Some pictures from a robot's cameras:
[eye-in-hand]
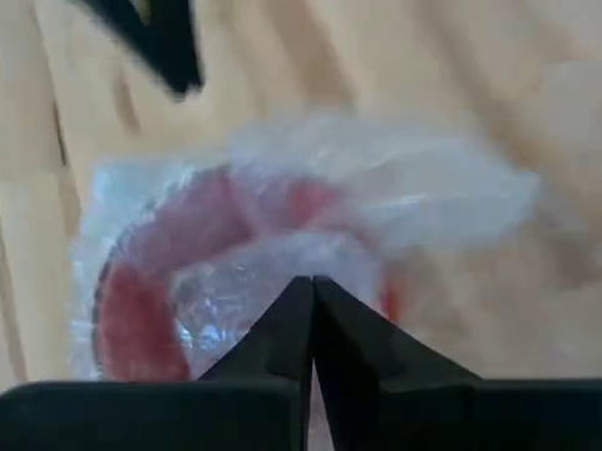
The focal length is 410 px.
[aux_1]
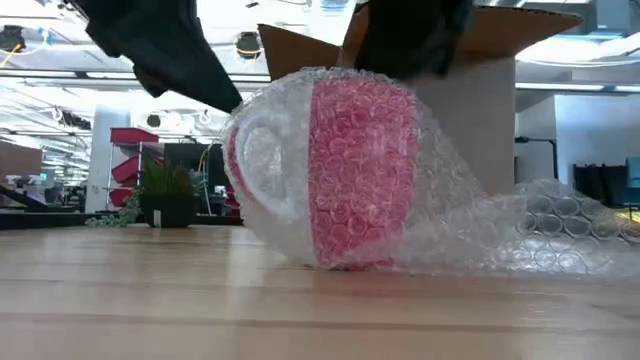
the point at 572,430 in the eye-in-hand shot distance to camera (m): 0.04
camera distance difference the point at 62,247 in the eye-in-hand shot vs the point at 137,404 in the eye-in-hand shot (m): 0.17
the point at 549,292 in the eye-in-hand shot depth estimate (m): 0.22
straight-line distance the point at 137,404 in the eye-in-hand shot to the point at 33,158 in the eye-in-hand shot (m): 0.24
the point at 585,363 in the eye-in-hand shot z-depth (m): 0.21
